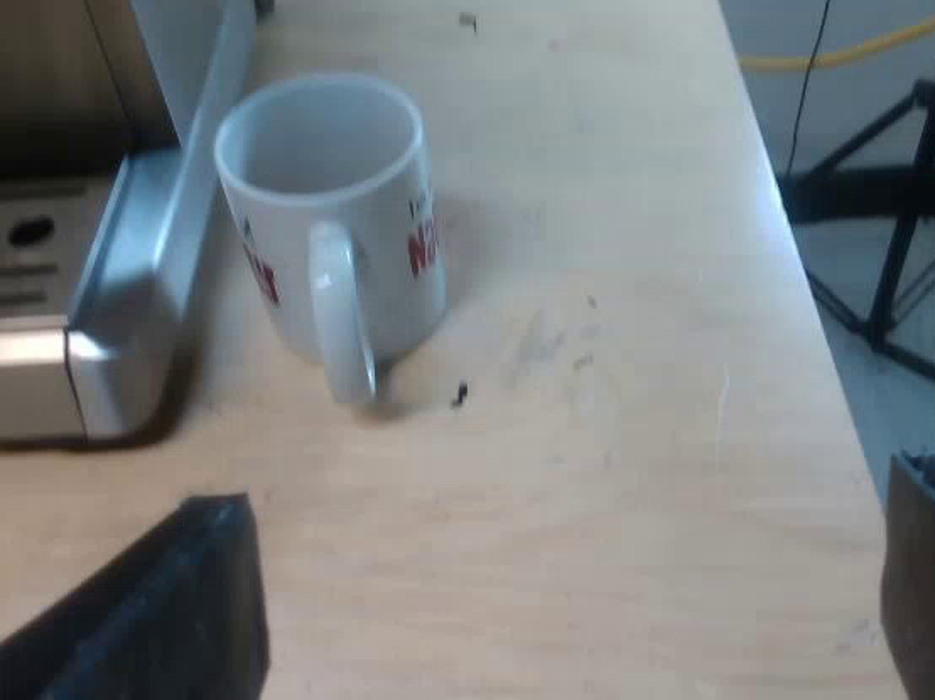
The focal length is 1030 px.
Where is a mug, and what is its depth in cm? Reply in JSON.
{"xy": [324, 169], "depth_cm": 46.0}
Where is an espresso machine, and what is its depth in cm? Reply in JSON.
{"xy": [129, 16], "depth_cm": 43.7}
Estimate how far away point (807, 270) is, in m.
1.55
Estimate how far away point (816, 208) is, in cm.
159.9
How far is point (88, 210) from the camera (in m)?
0.44
